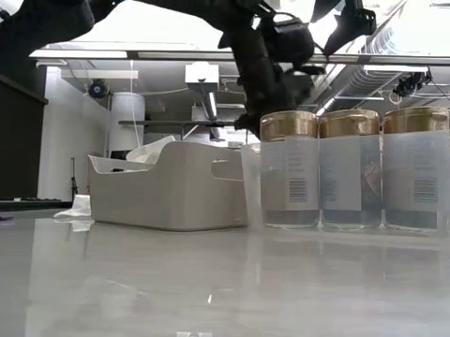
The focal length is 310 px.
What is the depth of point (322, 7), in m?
0.389
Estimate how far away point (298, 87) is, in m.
0.404
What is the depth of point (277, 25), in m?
0.508
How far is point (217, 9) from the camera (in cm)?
47.1
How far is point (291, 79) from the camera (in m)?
0.402
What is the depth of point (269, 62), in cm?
47.8
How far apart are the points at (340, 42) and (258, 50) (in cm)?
12.3
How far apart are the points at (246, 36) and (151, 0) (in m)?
0.156
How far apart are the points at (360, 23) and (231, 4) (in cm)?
19.6
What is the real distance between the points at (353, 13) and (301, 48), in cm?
8.9
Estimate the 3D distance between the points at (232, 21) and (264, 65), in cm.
9.5
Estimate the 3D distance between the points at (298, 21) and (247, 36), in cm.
10.9
